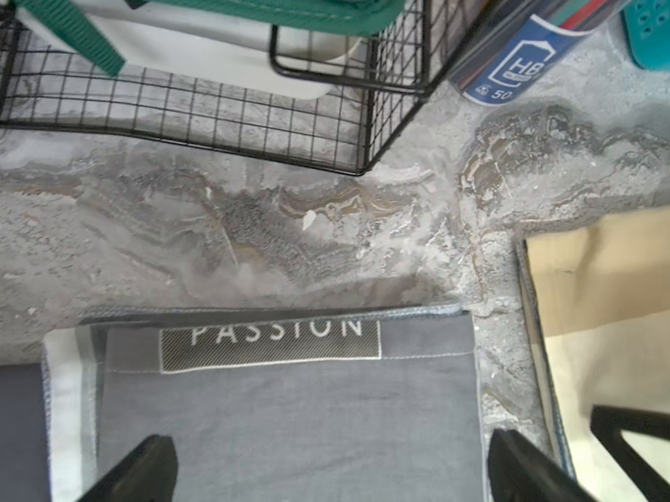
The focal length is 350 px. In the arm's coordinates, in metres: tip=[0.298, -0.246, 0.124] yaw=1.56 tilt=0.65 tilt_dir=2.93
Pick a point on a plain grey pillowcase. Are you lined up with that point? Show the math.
Plain grey pillowcase: pixel (289, 403)
Going straight down, the gripper lands at: (305, 368)
Error right in the image ≈ -0.009 m
Error up in the image ≈ -0.017 m
Image right, in the arm's axes = (cos(yaw), sin(yaw)) = (cos(1.56), sin(1.56)) = (0.011, 1.000)
Image up, in the arm's axes = (-sin(yaw), cos(yaw)) = (-1.000, 0.011)
Move = error right × image right + error up × image up = -0.009 × (0.011, 1.000) + (-0.017) × (-1.000, 0.011) = (0.017, -0.009) m
Target = tip + move = (0.298, -0.246) + (0.017, -0.009) = (0.315, -0.255) m
Length of the move = √(0.017² + (-0.009)²) = 0.019 m
Lined up (within 0.02 m)? 0.019 < 0.02, so yes
